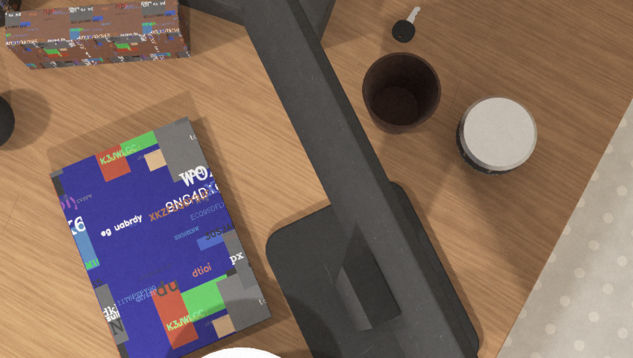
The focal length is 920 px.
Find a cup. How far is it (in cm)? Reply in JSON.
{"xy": [401, 92], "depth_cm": 104.3}
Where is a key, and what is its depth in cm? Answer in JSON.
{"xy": [405, 27], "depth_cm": 105.7}
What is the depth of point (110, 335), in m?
1.00
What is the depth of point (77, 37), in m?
0.97
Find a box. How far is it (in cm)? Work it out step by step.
Position in the image: (98, 34)
Opposite edges: (6, 41), (188, 27)
Apparent size = sqrt((188 - 6)^2 + (41 - 27)^2) = 183 px
Physical size ≈ 19.2 cm
Distance = focal length * physical size / apparent size = 920 * 19.2 / 183 = 96.5 cm
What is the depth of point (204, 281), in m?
0.99
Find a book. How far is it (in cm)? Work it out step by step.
Position in the image: (160, 245)
Opposite edges: (116, 145), (200, 347)
Apparent size = sqrt((200 - 116)^2 + (347 - 145)^2) = 219 px
Physical size ≈ 24.0 cm
Distance = focal length * physical size / apparent size = 920 * 24.0 / 219 = 100.8 cm
